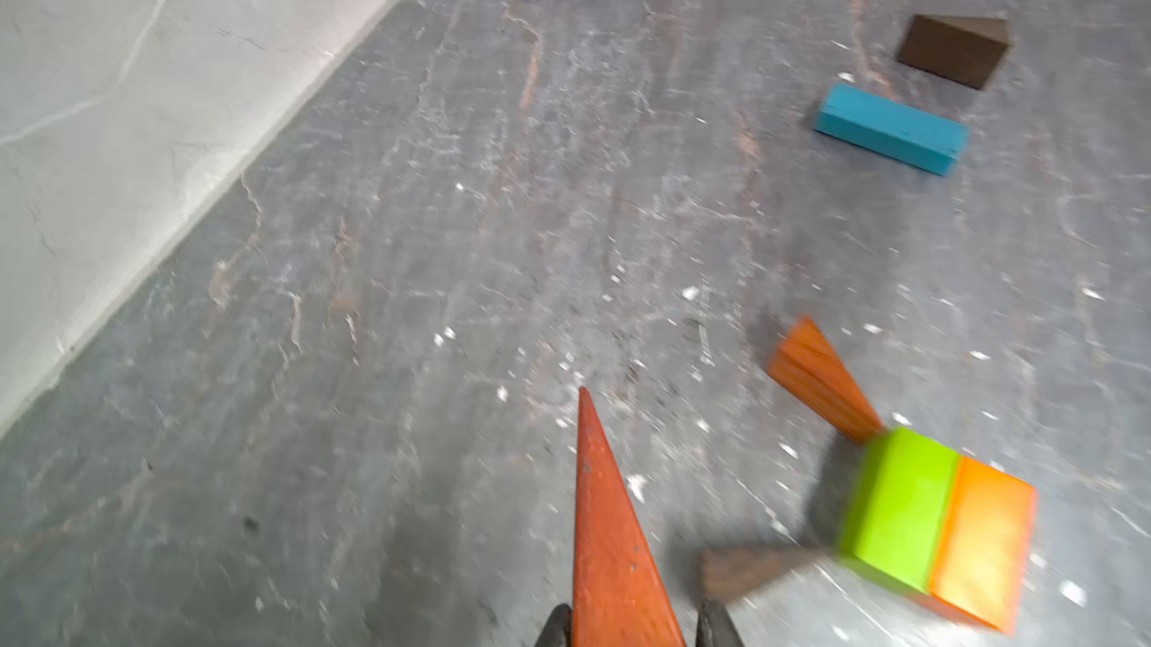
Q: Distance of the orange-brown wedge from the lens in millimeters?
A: about 81 mm
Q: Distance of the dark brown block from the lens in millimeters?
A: about 305 mm
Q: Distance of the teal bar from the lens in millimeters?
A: about 286 mm
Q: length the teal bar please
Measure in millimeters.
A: about 89 mm
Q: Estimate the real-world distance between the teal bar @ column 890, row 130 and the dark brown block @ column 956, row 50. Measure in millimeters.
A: about 85 mm
